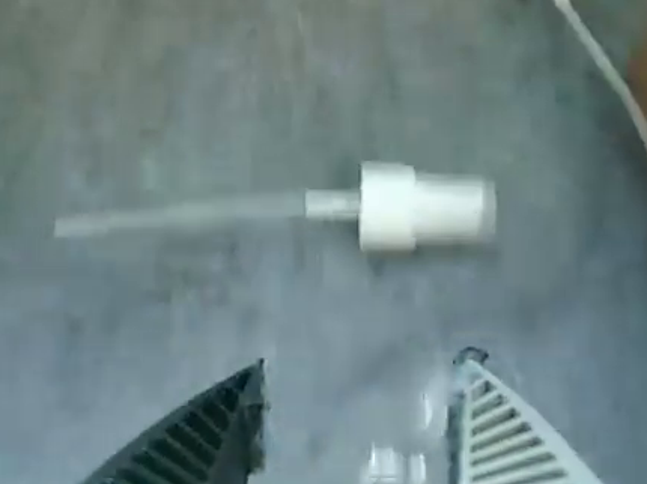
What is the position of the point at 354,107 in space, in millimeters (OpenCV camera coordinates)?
(10, -45, 235)

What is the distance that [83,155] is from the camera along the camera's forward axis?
0.242 metres

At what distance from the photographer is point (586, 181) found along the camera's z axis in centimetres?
22.1

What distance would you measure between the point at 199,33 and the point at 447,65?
88 millimetres

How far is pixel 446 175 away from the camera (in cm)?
22.6

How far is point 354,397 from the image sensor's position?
0.214m

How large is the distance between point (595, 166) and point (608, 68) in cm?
3.2

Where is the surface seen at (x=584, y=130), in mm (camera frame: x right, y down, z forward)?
(83, -35, 224)

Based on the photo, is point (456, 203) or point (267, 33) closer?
point (456, 203)

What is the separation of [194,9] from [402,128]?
0.289 ft

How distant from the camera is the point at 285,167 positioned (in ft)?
0.763

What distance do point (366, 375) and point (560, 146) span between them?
0.095 metres

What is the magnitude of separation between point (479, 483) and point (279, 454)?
0.127 meters

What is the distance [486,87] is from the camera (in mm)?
231

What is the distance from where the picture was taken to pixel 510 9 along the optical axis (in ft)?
0.773

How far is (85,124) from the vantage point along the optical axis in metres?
0.245

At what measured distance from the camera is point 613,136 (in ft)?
0.730

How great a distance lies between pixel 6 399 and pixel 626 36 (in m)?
0.238

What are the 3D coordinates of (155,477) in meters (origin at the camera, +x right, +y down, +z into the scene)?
(-0.025, 0.035, 0.098)
